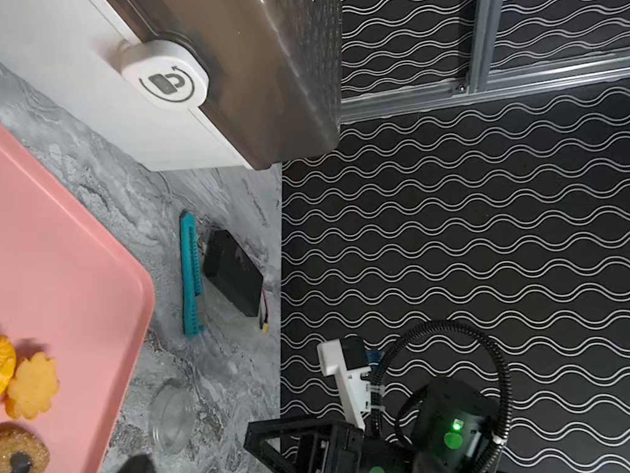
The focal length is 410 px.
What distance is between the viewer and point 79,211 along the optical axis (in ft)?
1.114

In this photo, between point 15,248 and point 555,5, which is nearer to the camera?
point 15,248

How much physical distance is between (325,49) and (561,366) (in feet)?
2.128

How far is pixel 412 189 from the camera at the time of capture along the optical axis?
85.4 centimetres

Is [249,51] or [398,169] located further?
[398,169]

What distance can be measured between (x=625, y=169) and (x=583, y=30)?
23.2 centimetres

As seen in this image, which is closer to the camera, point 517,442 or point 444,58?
point 517,442

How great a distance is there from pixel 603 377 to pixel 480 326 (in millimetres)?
191

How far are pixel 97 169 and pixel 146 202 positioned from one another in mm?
74

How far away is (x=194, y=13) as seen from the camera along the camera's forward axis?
0.233 metres

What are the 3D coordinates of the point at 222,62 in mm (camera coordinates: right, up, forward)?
(-62, 106, 269)

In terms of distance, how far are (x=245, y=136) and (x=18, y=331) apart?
22.4 centimetres

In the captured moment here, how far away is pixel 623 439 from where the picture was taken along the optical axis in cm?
67.7

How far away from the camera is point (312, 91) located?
0.314 m

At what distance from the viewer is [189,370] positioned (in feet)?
1.649

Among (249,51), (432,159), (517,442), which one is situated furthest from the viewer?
(432,159)

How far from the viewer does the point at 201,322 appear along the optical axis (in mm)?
521

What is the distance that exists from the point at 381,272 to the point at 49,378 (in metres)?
0.632

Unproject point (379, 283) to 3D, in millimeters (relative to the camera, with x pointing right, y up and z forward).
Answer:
(124, -87, 832)

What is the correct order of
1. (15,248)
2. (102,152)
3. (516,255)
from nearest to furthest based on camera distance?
(15,248) < (102,152) < (516,255)

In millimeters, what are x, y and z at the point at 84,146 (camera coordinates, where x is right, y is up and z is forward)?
(-209, 76, 362)

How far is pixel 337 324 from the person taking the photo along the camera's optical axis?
83.7 cm

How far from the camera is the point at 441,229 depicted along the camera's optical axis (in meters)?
0.823
